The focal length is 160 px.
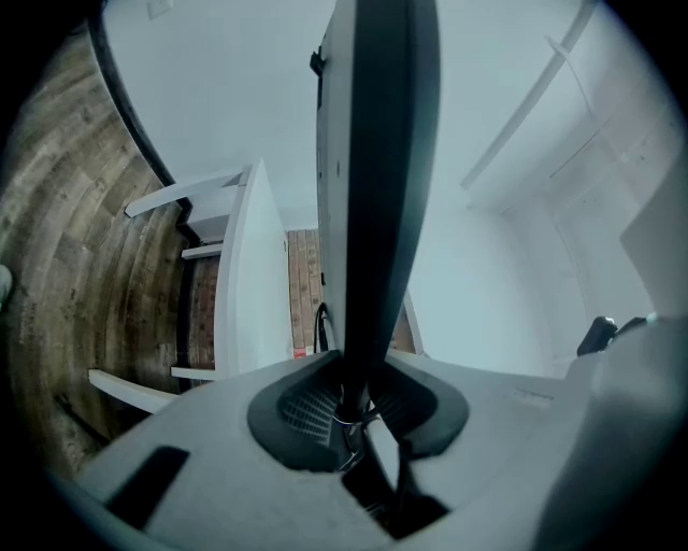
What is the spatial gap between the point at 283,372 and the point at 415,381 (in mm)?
65

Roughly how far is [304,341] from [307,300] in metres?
0.245

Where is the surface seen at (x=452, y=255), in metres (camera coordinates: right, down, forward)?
(0.824, -0.148, 1.148)

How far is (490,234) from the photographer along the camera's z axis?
1.355 meters

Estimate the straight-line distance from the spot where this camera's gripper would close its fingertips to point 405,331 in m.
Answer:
1.024

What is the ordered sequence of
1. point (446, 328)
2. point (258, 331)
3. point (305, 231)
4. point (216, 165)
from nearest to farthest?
point (258, 331) → point (216, 165) → point (446, 328) → point (305, 231)

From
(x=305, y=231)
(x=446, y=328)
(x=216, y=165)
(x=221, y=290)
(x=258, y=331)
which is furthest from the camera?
(x=305, y=231)

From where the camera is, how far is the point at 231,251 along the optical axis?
1.271 feet

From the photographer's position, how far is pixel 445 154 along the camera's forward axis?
2.773 ft

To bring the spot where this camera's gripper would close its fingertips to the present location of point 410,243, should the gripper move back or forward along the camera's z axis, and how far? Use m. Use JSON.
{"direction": "back", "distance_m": 0.060}

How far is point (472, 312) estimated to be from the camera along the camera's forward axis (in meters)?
1.009

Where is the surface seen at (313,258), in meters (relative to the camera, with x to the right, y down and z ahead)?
(-0.234, -0.106, 1.089)

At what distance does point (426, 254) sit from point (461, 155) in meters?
0.772

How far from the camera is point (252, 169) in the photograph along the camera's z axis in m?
0.506

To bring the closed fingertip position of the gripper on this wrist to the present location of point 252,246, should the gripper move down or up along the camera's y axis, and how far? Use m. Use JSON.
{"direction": "up", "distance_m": 0.141}

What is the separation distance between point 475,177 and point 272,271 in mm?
1632

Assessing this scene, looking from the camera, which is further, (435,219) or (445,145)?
(435,219)

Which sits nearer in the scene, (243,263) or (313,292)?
(243,263)

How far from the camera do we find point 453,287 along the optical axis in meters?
1.046

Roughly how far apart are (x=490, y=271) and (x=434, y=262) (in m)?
0.660

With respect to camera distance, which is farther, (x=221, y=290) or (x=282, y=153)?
(x=282, y=153)

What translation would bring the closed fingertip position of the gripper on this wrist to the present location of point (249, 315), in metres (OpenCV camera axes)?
(-0.280, 0.063, 0.295)

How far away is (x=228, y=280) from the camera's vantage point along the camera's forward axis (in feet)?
1.160

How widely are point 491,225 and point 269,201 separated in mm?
2132

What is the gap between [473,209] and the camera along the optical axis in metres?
1.380

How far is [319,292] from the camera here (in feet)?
3.313

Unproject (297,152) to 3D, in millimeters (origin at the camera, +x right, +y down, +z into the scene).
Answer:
(-274, -664, 739)
